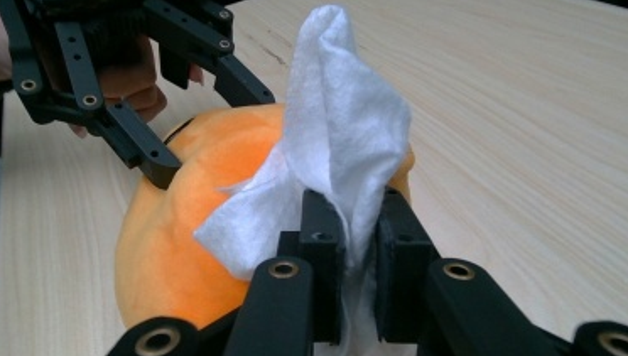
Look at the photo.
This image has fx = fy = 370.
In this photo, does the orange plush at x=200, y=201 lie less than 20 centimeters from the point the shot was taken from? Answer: Yep
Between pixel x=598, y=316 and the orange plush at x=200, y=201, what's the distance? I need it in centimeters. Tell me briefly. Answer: Straight line: 18.9 centimeters.
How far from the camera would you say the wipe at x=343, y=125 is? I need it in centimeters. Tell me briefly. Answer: Approximately 8.2 centimeters.
